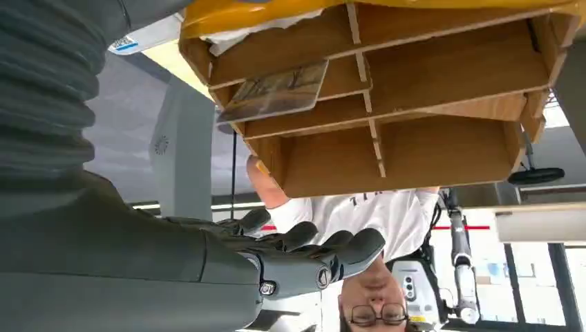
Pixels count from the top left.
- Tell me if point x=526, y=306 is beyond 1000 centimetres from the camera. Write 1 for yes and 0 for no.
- 0
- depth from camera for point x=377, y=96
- 20 centimetres
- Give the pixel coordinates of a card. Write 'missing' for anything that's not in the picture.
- x=276, y=92
